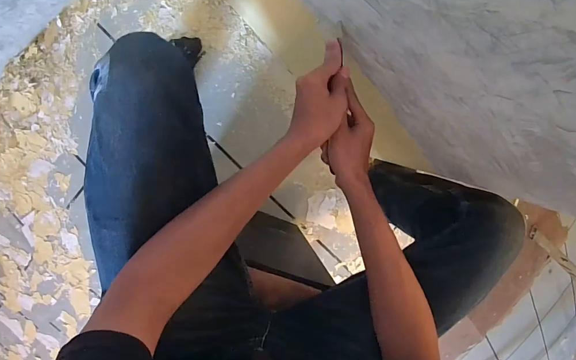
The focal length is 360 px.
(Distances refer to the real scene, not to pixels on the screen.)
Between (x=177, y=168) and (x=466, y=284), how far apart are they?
412 millimetres

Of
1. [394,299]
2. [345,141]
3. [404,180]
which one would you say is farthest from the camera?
[404,180]

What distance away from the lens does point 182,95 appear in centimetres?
32.6

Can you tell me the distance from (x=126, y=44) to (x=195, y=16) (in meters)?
0.554

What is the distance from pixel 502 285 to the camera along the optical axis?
112.5 cm

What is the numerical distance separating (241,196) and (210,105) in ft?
1.736

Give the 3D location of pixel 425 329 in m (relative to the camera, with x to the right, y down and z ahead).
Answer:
(0.173, 0.186, 0.391)

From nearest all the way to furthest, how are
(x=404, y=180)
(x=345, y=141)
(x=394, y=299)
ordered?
(x=394, y=299)
(x=345, y=141)
(x=404, y=180)

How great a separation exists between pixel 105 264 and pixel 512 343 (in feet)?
5.333

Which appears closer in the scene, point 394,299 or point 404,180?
point 394,299

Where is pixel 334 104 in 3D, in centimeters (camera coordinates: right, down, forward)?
(5.8, -9.1, 42.2)

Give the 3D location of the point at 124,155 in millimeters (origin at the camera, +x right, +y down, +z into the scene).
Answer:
(-153, -22, 307)

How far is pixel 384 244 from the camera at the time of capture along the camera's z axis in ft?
1.412

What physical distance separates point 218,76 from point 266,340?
0.623 m

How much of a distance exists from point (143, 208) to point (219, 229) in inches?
3.15

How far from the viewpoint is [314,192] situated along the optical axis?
0.939m

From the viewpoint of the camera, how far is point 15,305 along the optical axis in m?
0.815

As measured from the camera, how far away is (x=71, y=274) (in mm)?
841

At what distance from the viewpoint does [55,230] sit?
2.636 ft

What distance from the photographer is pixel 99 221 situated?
33.4 centimetres

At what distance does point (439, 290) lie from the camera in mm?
459

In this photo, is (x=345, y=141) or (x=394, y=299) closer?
(x=394, y=299)
